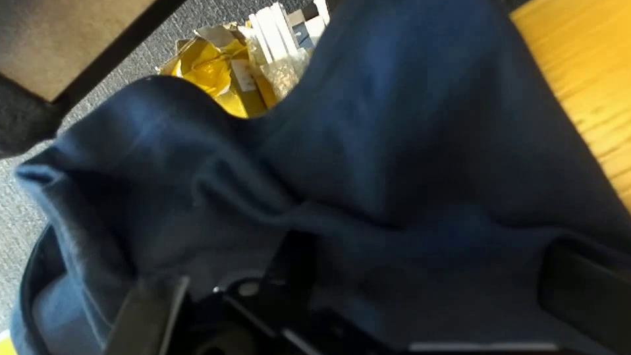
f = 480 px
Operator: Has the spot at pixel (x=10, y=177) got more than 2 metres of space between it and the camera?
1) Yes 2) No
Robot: 2) No
